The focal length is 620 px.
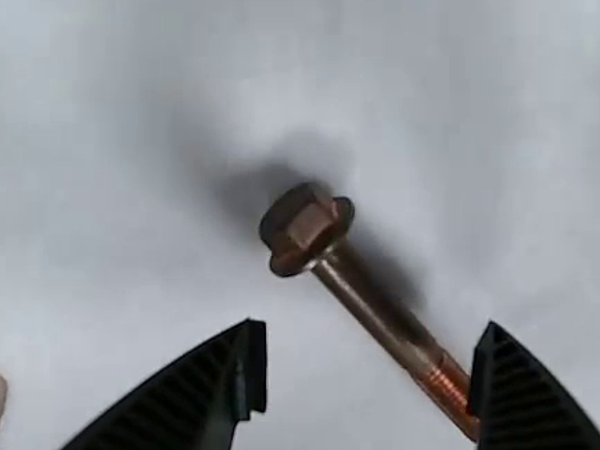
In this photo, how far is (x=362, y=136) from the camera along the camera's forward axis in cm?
12.9

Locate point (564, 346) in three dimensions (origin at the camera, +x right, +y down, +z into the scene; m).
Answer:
(0.062, 0.028, 0.147)

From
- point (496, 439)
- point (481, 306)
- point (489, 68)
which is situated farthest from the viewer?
point (481, 306)

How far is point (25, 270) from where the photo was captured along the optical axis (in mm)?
146

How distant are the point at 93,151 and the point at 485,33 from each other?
0.083 meters

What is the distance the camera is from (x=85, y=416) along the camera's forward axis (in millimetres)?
163

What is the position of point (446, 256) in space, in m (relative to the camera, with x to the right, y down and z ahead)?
(0.033, 0.007, 0.139)

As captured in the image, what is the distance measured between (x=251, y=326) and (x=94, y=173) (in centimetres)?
4.8

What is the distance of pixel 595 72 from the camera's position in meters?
0.122

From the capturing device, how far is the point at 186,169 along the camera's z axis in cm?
13.4

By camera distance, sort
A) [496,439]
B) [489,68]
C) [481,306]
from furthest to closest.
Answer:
1. [481,306]
2. [489,68]
3. [496,439]

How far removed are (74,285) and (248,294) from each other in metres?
0.041

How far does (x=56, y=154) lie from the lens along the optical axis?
13.4 centimetres

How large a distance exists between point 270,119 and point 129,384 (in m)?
0.078

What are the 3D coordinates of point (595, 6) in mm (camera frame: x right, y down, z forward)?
(54, -40, 117)

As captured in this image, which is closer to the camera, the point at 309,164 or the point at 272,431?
the point at 309,164

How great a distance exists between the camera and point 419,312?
145mm

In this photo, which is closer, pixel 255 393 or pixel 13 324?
pixel 255 393

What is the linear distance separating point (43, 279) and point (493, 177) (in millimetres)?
104

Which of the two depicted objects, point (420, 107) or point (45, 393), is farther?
point (45, 393)

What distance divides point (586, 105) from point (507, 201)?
24mm

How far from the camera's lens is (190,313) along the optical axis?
14.9 cm

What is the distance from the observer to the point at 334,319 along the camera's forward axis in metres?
0.147
